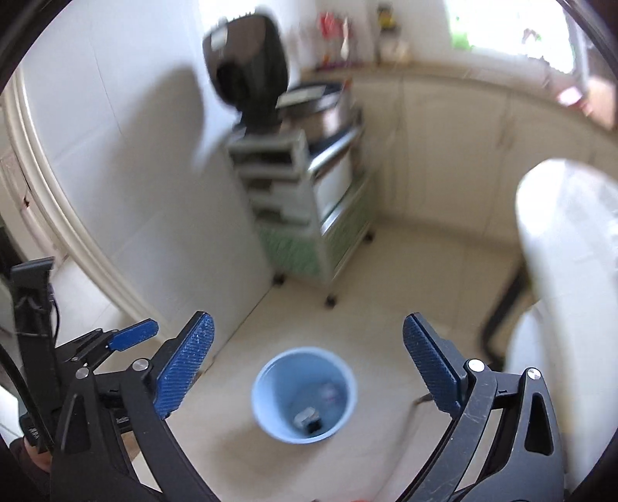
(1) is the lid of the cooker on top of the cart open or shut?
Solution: it's open
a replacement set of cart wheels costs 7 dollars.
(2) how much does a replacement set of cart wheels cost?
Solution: a replacement set costs 7 dollars.
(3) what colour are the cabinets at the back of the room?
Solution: white or cream
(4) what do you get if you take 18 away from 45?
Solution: 27
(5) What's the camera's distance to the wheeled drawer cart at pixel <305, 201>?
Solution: Maybe 66.9 cm.
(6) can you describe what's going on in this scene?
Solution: it's a kitchen-like room seen from just behind a gripper with two padded fingers, with a round plastic container on the tiled floor between them. a wheeled cart with a lidded cooker on top stands against the tiled wall, and there are cabinets along the back. part of a white table shows on the right.
